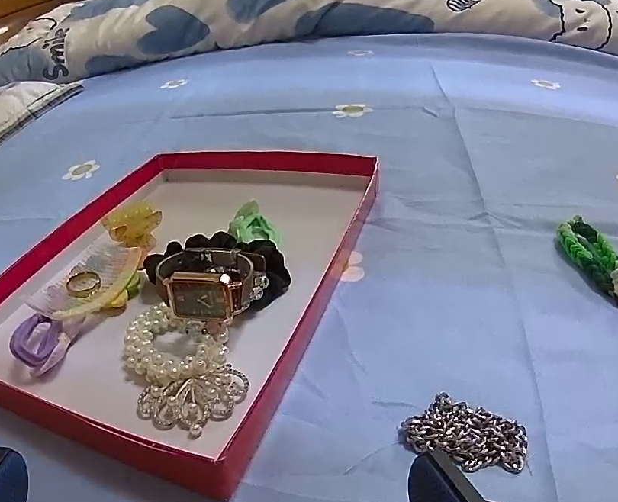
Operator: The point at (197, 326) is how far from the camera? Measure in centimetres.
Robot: 22.8 cm.
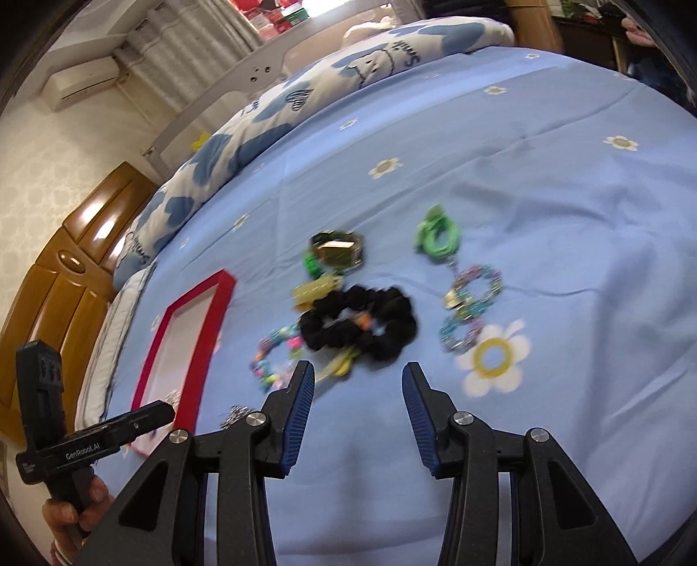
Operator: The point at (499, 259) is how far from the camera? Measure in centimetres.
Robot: 17.8 cm.
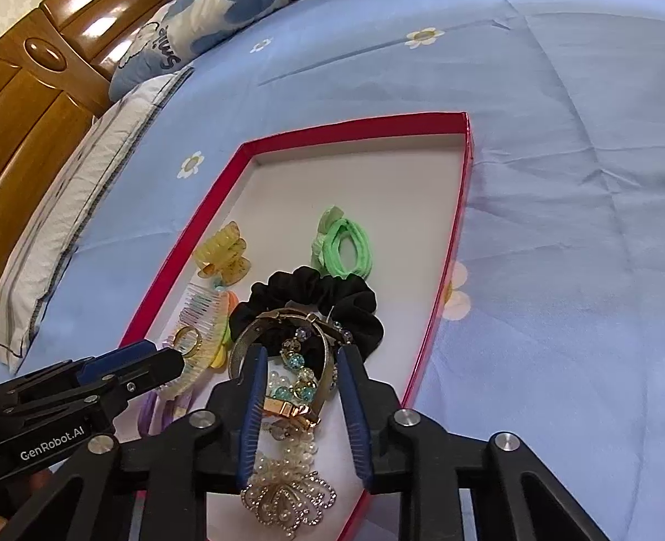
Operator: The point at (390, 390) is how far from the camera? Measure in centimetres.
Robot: 9.3 cm.
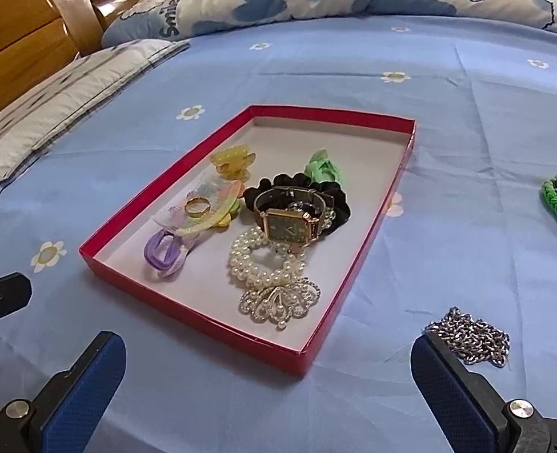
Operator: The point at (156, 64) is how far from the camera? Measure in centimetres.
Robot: 76.2 cm.
